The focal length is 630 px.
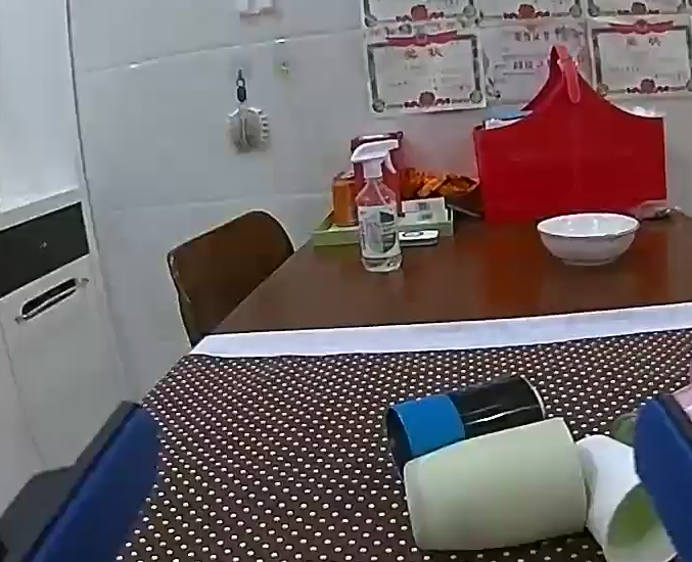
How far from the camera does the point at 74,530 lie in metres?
0.09

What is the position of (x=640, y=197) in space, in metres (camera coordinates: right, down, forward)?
(0.637, -0.175, 1.251)

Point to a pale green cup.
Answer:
[496,492]

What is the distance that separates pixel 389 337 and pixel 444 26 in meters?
0.95

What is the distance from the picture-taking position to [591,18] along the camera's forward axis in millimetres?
1333

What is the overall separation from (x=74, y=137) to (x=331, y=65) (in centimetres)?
76.4

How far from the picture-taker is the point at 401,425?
445 millimetres

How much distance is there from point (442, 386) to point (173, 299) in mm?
1261

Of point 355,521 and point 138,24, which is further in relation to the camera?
point 138,24

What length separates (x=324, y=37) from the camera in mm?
1461

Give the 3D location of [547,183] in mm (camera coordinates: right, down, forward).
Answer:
(427, -205, 1278)

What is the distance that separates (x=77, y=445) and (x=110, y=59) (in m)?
1.05

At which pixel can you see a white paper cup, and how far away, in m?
(629, 517), 0.343 m

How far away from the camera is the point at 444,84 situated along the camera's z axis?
1.44 metres

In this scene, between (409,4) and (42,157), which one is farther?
(42,157)

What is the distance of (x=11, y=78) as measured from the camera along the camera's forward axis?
1611mm

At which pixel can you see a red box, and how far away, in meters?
[572, 159], 1.249 meters

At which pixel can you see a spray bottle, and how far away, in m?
[378, 205], 1.045 m

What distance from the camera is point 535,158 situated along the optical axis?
4.155ft

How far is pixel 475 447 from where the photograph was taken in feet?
1.24

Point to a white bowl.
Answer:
(588,236)

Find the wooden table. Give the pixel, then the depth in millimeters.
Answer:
(491, 282), 918 millimeters

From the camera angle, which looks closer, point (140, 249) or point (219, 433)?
point (219, 433)
